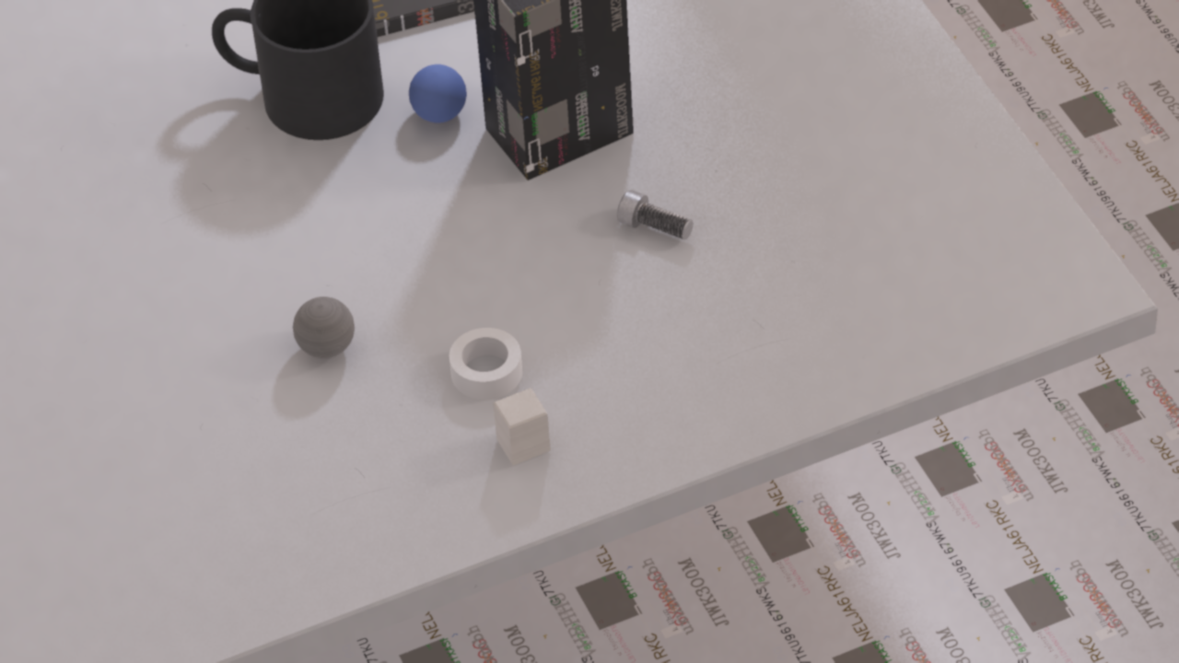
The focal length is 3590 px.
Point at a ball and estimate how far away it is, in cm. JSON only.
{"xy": [437, 93], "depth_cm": 259.9}
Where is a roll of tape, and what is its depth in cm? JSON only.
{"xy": [490, 379], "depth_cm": 243.6}
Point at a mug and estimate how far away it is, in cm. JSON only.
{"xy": [311, 63], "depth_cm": 256.5}
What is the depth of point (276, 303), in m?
2.518
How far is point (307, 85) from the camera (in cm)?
258.2
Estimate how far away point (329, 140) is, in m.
2.623
